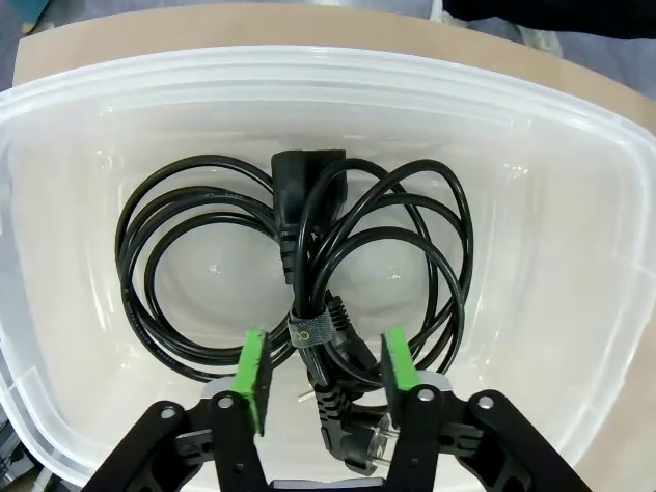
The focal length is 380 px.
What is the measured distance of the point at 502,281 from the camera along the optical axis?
0.241m

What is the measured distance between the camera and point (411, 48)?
0.667 ft

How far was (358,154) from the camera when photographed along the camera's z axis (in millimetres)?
205

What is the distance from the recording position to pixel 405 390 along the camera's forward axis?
0.108 meters

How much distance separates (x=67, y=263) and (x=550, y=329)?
299 mm

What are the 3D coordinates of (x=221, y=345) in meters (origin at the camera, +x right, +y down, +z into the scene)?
(-0.070, 0.065, 0.236)

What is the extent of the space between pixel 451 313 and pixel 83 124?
0.232m

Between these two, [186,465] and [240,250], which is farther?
[240,250]

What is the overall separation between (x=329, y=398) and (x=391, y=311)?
0.091 metres

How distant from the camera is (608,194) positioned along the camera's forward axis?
5.81 inches

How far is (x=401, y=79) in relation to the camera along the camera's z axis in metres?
0.110

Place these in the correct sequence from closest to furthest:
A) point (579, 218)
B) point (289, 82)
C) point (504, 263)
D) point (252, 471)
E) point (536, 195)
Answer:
1. point (252, 471)
2. point (289, 82)
3. point (579, 218)
4. point (536, 195)
5. point (504, 263)

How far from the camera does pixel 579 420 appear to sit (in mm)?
160

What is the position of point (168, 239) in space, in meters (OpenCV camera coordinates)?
(-0.092, -0.004, 0.205)

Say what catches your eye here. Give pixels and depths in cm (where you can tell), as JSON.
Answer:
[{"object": "strap", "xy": [303, 334], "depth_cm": 16.4}, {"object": "big cable", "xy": [291, 236]}, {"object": "clear bin", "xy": [577, 206]}]

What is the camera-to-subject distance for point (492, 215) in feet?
0.748

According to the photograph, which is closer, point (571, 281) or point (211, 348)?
point (571, 281)

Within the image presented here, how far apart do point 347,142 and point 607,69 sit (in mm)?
1332
